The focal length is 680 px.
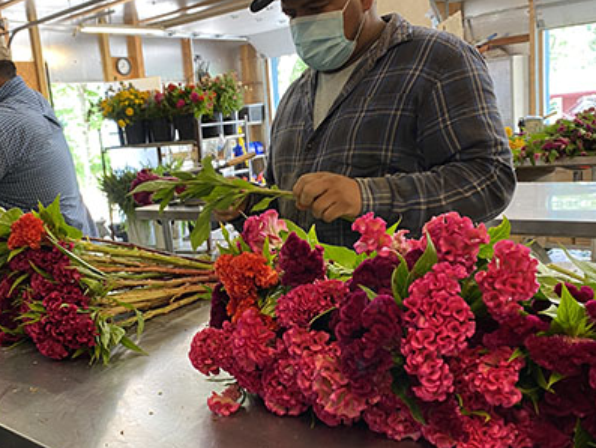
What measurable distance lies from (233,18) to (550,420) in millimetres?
11570

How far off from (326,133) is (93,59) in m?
10.8

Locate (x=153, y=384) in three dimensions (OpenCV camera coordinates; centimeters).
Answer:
(-23, 26, 107)

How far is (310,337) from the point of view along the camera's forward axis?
846 mm

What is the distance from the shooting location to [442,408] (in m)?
0.79

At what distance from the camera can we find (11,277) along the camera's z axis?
1.24 metres

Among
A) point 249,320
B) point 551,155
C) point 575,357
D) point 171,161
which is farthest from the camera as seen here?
point 171,161

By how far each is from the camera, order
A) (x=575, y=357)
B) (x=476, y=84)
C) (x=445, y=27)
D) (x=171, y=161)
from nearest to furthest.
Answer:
(x=575, y=357), (x=476, y=84), (x=445, y=27), (x=171, y=161)

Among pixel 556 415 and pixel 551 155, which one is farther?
pixel 551 155

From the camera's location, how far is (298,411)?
90cm

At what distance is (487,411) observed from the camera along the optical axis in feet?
2.53

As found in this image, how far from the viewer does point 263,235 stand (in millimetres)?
1040

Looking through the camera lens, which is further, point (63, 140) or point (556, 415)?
point (63, 140)

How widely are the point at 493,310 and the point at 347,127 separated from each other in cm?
97

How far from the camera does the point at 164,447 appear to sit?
2.81 feet

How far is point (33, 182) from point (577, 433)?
2.14 metres

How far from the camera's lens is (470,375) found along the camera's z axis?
755mm

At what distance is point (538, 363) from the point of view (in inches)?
28.4

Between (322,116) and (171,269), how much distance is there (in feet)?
1.97

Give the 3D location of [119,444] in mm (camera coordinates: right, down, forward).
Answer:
(-237, 292, 874)

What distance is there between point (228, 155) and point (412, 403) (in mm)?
8573

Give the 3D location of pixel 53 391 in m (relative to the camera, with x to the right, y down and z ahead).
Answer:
(-0.40, 0.27, 1.06)

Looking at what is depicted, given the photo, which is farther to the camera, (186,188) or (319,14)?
(319,14)
